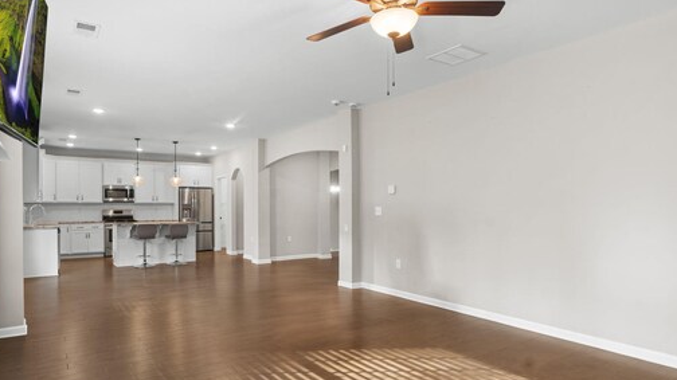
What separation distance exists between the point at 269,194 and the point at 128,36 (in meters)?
5.63

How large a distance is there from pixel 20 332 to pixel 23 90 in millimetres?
2932

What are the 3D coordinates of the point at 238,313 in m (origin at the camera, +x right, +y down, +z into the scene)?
(-1.17, 1.43, 4.49)

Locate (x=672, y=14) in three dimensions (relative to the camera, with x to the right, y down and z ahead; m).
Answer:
(2.55, -1.35, 3.42)

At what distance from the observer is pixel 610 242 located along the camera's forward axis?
3652 millimetres

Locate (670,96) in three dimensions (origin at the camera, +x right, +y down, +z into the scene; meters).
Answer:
(2.54, -0.72, 3.39)

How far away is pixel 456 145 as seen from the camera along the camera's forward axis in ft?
16.1

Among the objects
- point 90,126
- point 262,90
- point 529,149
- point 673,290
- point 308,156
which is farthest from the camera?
point 308,156

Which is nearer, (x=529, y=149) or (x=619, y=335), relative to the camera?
(x=619, y=335)

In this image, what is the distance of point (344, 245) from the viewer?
244 inches

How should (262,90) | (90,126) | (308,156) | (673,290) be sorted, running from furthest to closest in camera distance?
(308,156) > (90,126) > (262,90) > (673,290)

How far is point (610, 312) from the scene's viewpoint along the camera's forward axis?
3622 mm

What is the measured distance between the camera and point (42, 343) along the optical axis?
334cm

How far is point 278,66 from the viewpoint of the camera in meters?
4.23

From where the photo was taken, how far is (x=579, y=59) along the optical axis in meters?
3.90

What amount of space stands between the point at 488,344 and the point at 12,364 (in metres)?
3.96

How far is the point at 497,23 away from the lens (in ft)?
11.4

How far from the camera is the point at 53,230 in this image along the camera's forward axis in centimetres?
662

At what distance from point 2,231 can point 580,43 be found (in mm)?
5472

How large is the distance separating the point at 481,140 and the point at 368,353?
8.77 feet

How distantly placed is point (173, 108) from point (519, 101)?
452cm

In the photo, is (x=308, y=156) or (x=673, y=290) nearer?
(x=673, y=290)

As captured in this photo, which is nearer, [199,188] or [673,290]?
[673,290]
